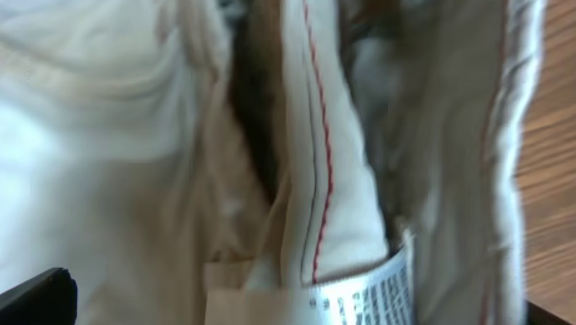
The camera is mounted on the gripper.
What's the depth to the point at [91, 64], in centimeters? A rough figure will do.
22 cm
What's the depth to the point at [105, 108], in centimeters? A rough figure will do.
23 cm
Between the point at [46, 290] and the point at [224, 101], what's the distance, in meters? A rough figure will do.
0.17 m
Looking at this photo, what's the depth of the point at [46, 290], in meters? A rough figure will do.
0.08 m
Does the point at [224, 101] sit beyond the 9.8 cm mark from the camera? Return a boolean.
True
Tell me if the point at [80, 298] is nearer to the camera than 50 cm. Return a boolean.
True
